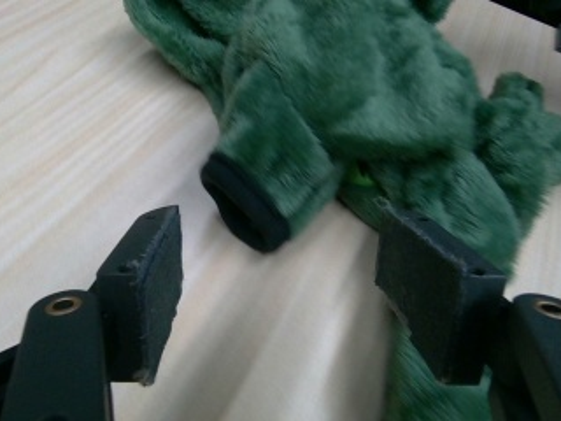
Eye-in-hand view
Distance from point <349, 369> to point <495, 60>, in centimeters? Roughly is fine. 27
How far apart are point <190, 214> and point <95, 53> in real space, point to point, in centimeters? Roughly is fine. 13
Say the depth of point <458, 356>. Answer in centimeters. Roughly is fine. 8
